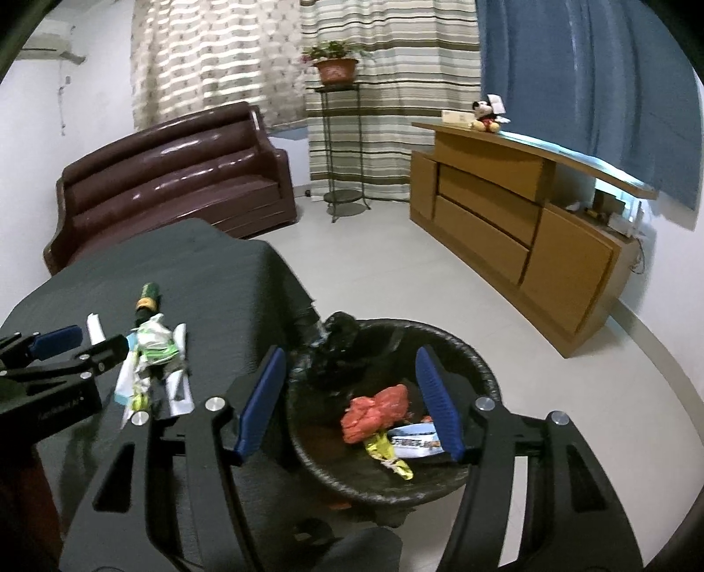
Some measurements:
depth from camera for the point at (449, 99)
About 137 cm
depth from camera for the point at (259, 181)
About 165 cm
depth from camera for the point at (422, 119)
About 153 cm
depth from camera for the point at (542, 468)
About 5 cm
